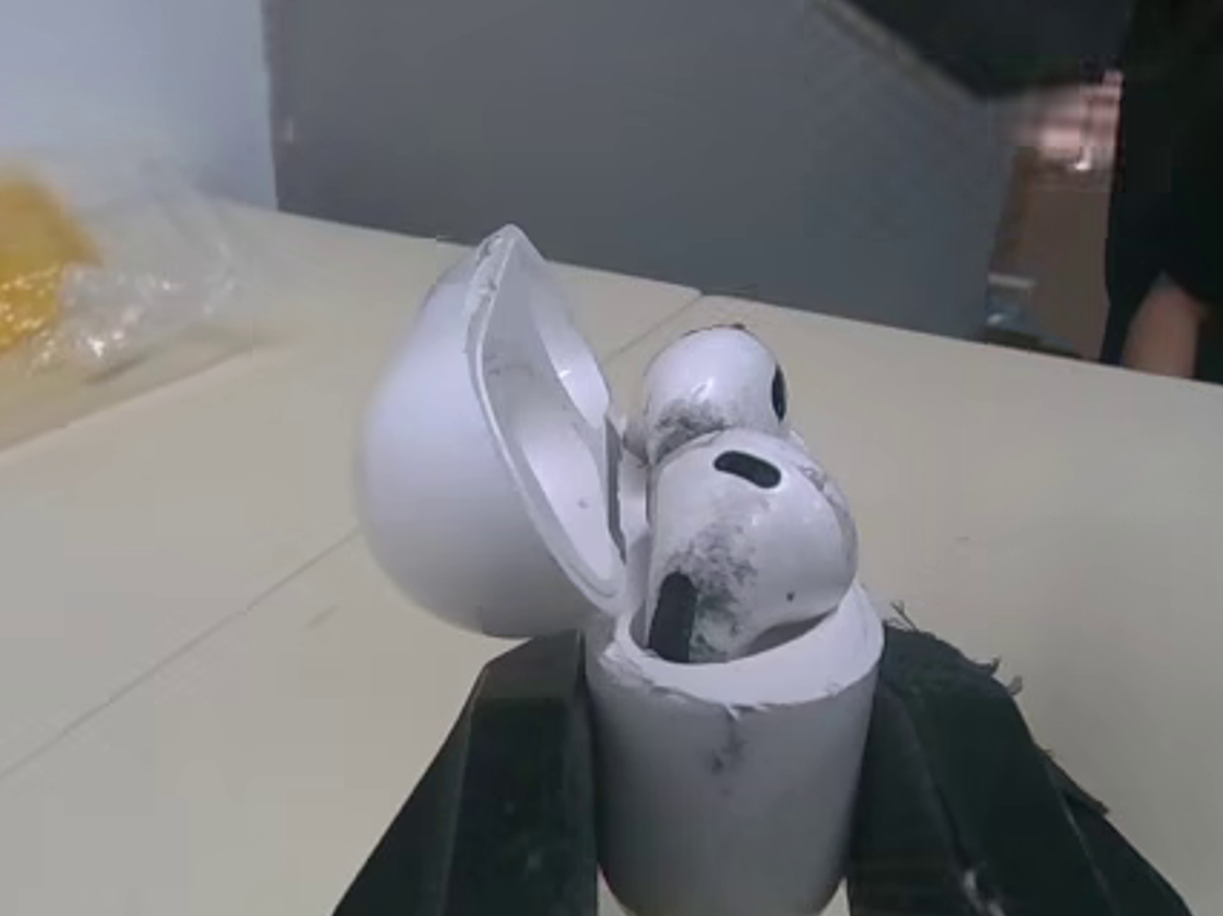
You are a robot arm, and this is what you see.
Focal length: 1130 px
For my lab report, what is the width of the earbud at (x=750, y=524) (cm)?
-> 1.4 centimeters
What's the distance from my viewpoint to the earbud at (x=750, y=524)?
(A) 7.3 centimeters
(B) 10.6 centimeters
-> A
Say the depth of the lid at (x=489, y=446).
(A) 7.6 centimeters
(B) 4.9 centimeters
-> A
